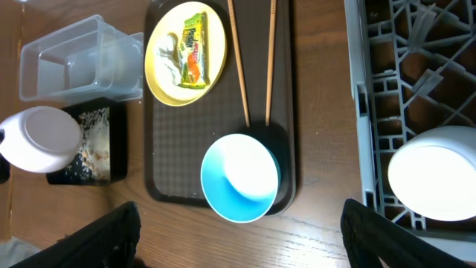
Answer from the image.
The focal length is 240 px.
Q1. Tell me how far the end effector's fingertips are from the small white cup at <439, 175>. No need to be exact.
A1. 15 cm

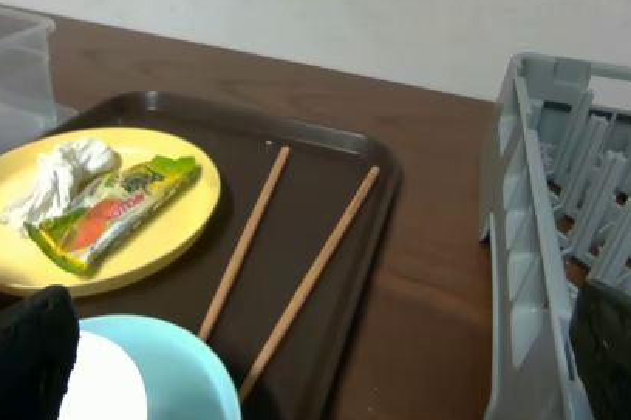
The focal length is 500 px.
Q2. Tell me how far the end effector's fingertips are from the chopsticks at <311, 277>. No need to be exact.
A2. 23 cm

